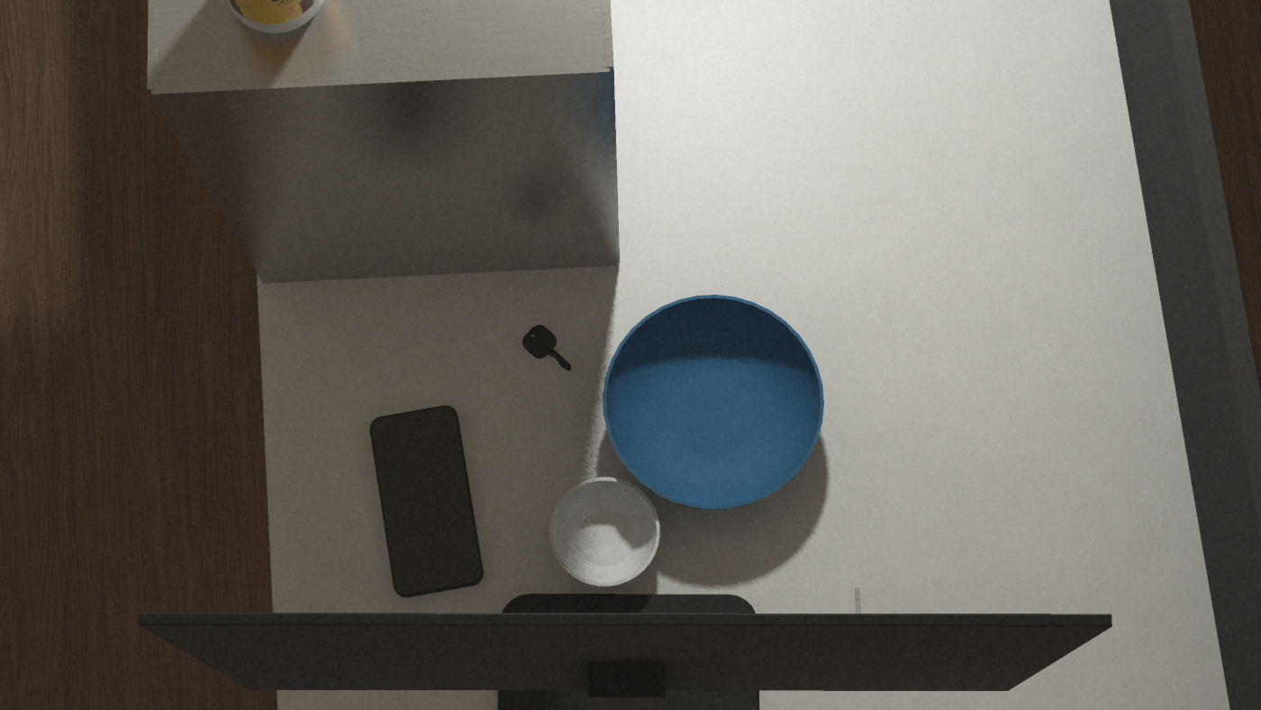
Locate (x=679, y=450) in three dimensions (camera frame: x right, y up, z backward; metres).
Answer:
(0.043, -0.083, -1.777)

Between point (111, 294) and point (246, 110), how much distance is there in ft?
3.557

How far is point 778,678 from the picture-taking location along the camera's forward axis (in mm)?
1568

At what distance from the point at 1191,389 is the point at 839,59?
0.437 meters

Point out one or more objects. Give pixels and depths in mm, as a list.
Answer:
- phone [426, 501]: 1763 mm
- key [543, 345]: 1805 mm

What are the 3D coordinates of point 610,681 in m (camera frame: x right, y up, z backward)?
(-0.014, -0.232, -1.451)

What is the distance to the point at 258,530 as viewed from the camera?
2384mm

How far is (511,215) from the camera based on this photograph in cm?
168.4

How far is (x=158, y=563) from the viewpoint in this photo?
2374 mm

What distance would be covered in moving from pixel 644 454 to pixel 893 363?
0.237 metres

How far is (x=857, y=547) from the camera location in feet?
5.770

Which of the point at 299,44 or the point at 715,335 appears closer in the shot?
the point at 299,44

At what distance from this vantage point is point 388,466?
1.771 metres

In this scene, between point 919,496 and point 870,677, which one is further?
point 919,496

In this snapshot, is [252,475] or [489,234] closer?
[489,234]

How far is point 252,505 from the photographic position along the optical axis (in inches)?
94.15

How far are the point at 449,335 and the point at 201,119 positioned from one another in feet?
1.359

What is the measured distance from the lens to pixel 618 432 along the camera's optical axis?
5.751 ft
